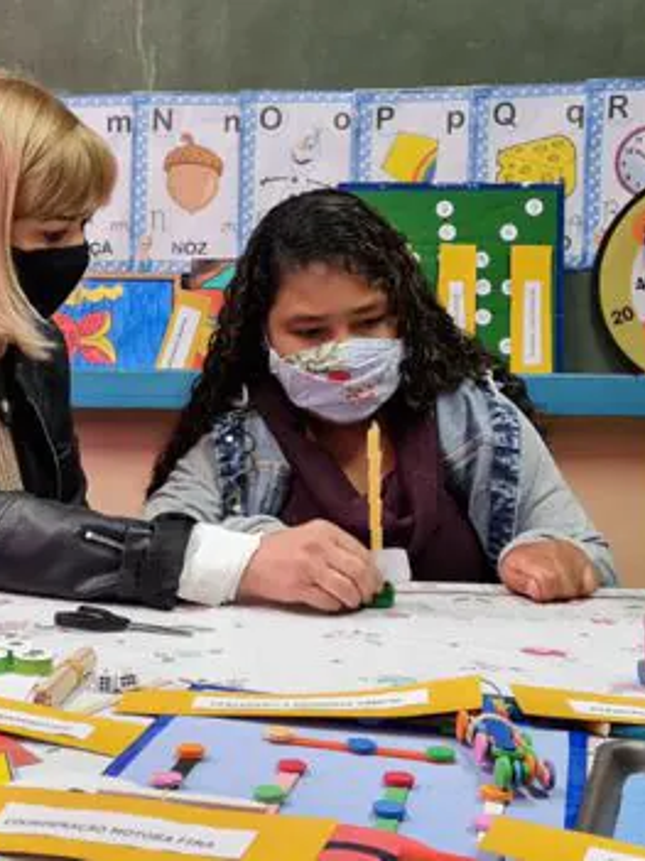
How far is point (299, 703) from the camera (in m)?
0.872
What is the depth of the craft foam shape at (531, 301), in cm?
231.4
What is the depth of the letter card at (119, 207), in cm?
246.1
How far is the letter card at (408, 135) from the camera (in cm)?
236.1
